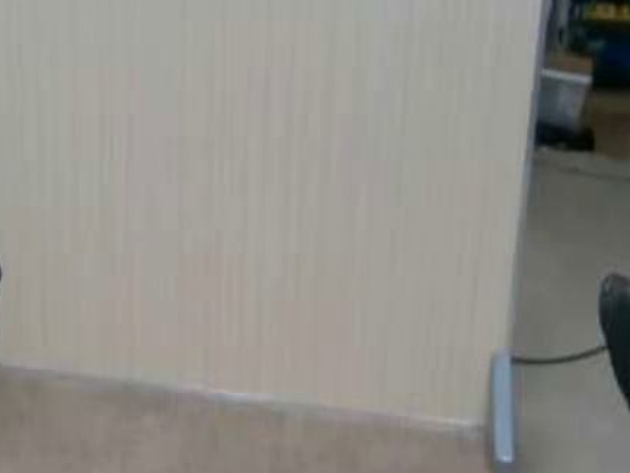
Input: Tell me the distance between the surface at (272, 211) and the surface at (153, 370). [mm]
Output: 312 millimeters
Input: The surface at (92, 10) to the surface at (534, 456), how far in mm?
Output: 911 millimeters
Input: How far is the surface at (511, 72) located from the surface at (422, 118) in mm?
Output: 143 millimeters
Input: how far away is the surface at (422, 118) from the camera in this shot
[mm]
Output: 1177 millimeters
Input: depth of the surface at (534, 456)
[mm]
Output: 1189 millimeters
